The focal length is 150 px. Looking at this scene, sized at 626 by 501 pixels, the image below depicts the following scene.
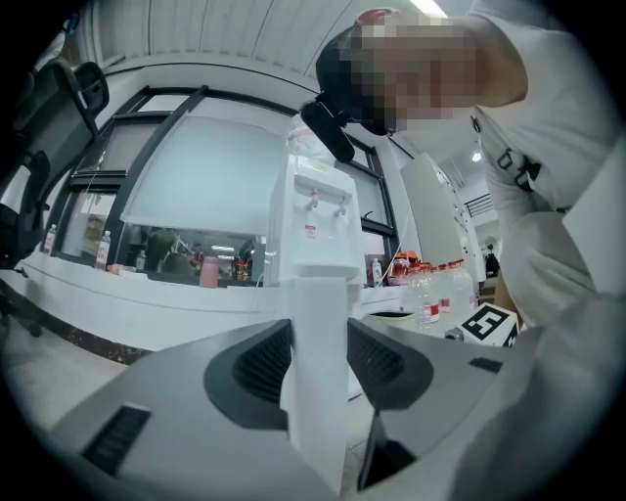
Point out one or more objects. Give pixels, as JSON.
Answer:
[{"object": "water dispenser", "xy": [315, 226]}]

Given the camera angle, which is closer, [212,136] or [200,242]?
[200,242]

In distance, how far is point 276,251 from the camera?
0.41 meters

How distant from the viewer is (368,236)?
1.62 m

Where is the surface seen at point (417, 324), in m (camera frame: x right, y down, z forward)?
(0.589, 0.443, 0.707)

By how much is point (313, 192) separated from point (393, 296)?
974 mm

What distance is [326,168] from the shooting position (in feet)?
1.69

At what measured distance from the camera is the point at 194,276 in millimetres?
783

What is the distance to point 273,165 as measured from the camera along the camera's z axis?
1231 mm

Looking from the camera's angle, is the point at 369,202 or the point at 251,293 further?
the point at 369,202

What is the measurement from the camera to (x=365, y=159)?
2078mm

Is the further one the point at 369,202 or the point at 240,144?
the point at 369,202

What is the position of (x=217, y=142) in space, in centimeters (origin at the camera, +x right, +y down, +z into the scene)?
(-89.5, -96.7, 101.5)

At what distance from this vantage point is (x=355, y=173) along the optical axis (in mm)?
1731

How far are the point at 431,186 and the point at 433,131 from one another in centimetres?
175.0

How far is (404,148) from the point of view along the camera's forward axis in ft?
6.92

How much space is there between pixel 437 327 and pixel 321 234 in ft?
2.92

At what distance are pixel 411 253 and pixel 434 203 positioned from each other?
1.995 feet
